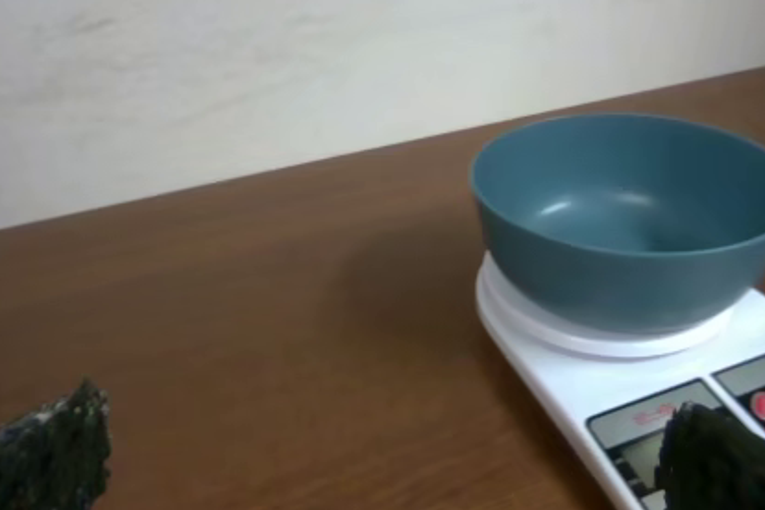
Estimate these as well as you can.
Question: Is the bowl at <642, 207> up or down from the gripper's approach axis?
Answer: Down.

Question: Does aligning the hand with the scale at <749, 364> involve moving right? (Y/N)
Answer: Y.

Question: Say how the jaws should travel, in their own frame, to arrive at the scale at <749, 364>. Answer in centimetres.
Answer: Right by 18.0 centimetres / down by 12.7 centimetres / forward by 16.8 centimetres.

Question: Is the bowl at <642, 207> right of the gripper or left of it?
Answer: Right.

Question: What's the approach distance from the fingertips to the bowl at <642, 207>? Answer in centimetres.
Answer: Roughly 28.5 centimetres.

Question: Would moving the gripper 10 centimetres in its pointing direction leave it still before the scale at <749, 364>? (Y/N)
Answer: Y.

